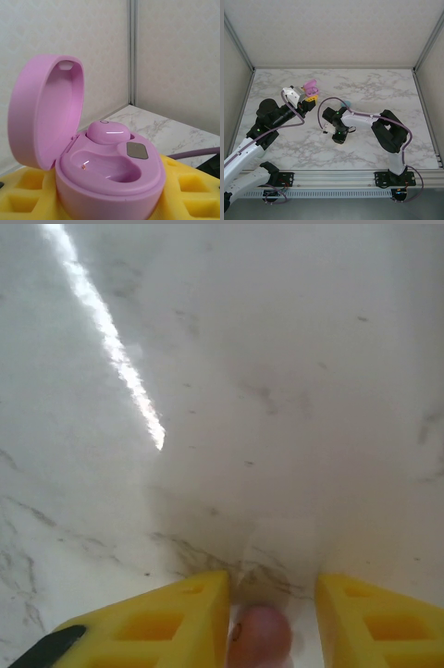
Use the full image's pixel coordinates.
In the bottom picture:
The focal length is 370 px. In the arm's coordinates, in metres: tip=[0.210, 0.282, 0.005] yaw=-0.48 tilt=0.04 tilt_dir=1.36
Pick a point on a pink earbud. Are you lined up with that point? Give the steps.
Pink earbud: at (260, 635)
Spot straight below the gripper: (275, 587)
Gap right in the picture ≈ -0.003 m
Gap up in the picture ≈ -0.008 m
Picture right, in the arm's axes = (cos(yaw), sin(yaw)) = (cos(-0.48), sin(-0.48)) = (0.887, -0.462)
Picture up, in the arm's axes = (-sin(yaw), cos(yaw)) = (0.462, 0.887)
Move = gap right × picture right + gap up × picture up = -0.003 × (0.887, -0.462) + (-0.008) × (0.462, 0.887) = (-0.006, -0.006) m
Target = tip + move = (0.210, 0.282) + (-0.006, -0.006) = (0.204, 0.276) m
Length of the move = √((-0.006)² + (-0.006)²) = 0.008 m
Lined up (within 0.02 m)? 0.008 < 0.02, so yes
